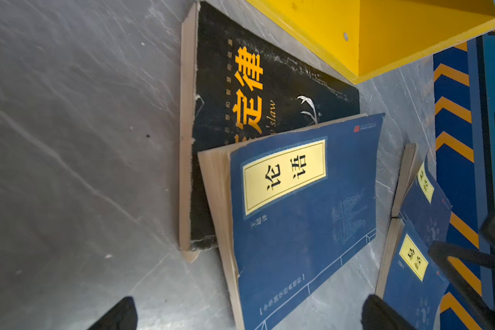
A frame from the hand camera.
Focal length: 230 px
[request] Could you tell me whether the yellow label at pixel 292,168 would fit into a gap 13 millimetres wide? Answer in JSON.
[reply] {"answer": false}
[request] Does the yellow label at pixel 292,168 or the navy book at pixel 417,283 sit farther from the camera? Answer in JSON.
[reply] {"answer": "navy book"}
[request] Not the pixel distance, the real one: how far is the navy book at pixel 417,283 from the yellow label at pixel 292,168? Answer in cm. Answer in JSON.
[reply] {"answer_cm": 32}
